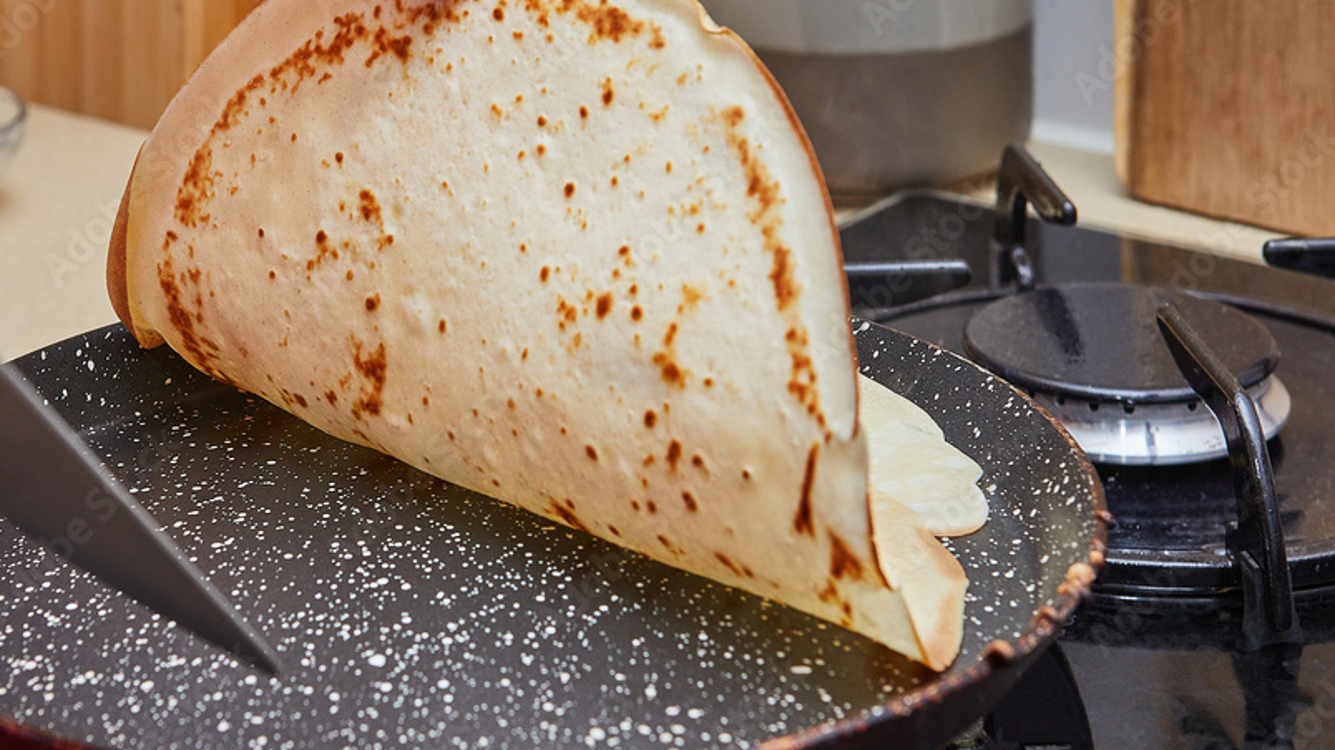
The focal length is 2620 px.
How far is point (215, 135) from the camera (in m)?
0.59
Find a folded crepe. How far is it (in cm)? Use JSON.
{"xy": [533, 267], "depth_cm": 52.7}
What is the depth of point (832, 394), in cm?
47.6
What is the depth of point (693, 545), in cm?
51.7
